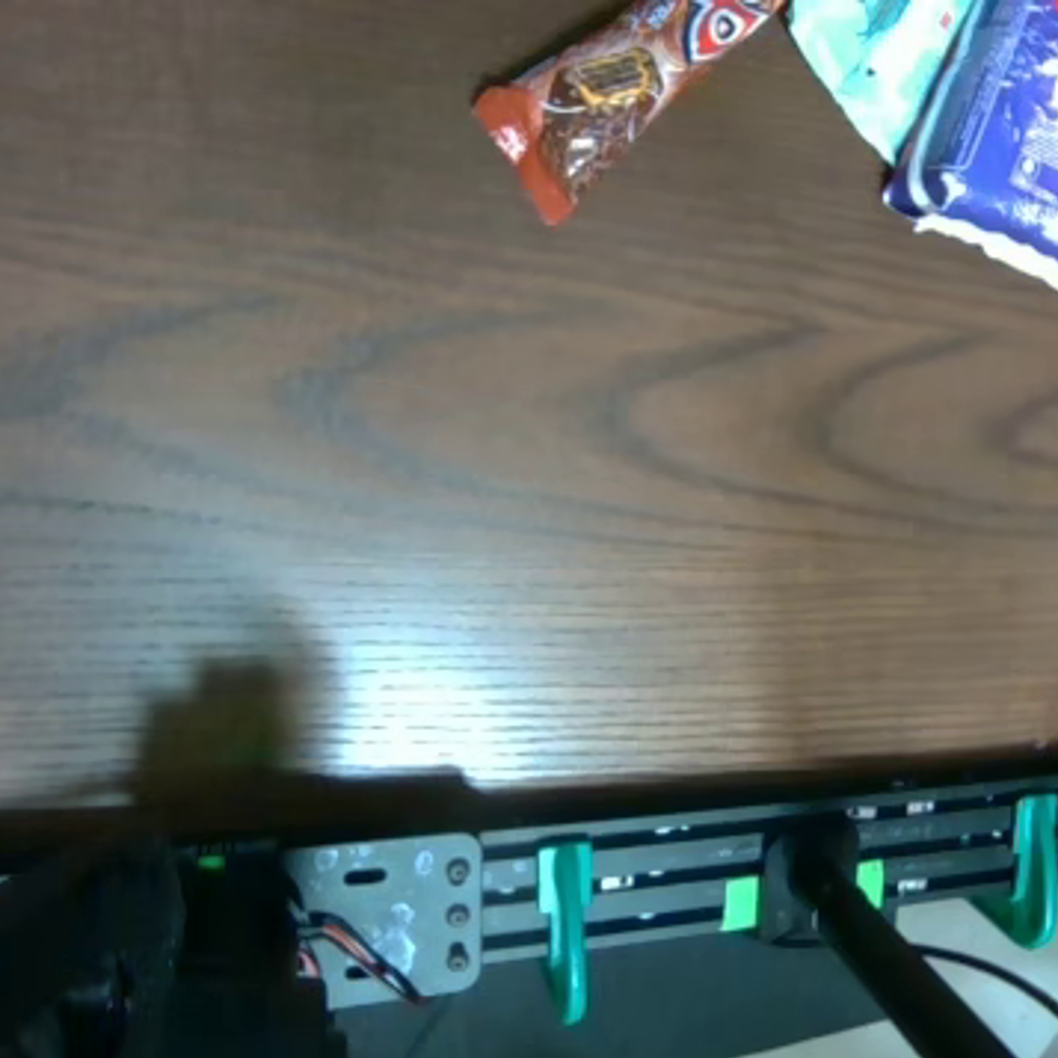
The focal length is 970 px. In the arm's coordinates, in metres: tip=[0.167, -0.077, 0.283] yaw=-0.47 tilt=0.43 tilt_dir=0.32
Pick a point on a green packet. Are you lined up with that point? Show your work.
Green packet: at (881, 69)
Going straight down, the gripper lands at: (399, 504)
Gap right in the picture: about 0.183 m
Gap up in the picture: about 0.168 m
Picture right, in the arm's axes = (cos(yaw), sin(yaw)) = (cos(-0.47), sin(-0.47)) = (0.892, -0.453)
Picture up, in the arm's axes = (-sin(yaw), cos(yaw)) = (0.453, 0.892)
Move = gap right * picture right + gap up * picture up = 0.183 * (0.892, -0.453) + 0.168 * (0.453, 0.892) = (0.239, 0.067) m
Goal = tip + move = (0.167, -0.077) + (0.239, 0.067) = (0.406, -0.010) m
Distance to move = sqrt(0.239^2 + 0.067^2) = 0.248 m
Lined up (within 0.02 m)? 0.248 >= 0.02, so no
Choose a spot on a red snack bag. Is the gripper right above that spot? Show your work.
Red snack bag: at (573, 114)
Going straight down, the gripper lands at: (399, 504)
Gap right in the picture: about 0.064 m
Gap up in the picture: about 0.144 m
Picture right, in the arm's axes = (cos(yaw), sin(yaw)) = (cos(-0.47), sin(-0.47)) = (0.892, -0.453)
Picture up, in the arm's axes = (-sin(yaw), cos(yaw)) = (0.453, 0.892)
Move = gap right * picture right + gap up * picture up = 0.064 * (0.892, -0.453) + 0.144 * (0.453, 0.892) = (0.122, 0.099) m
Goal = tip + move = (0.167, -0.077) + (0.122, 0.099) = (0.289, 0.022) m
Distance to move = sqrt(0.122^2 + 0.099^2) = 0.157 m
Lined up (within 0.02 m)? 0.157 >= 0.02, so no
